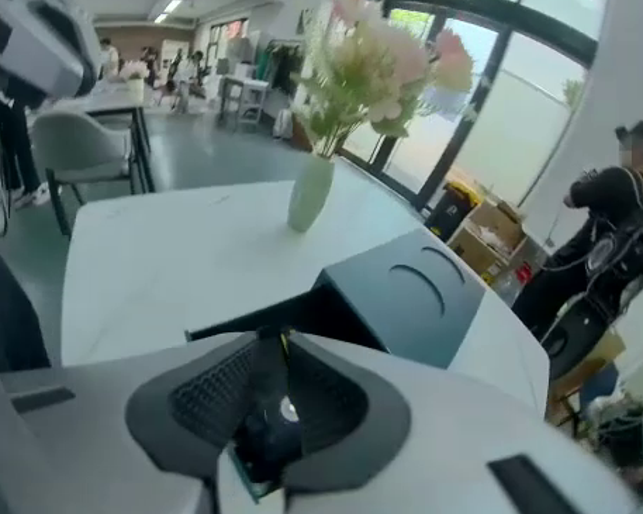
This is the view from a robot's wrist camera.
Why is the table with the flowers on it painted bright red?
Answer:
The table isn't red; its top is white.
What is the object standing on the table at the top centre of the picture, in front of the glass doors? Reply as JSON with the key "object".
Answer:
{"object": "vase of flowers"}
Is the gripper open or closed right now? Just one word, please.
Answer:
Open
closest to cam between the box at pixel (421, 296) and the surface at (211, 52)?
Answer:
The box at pixel (421, 296).
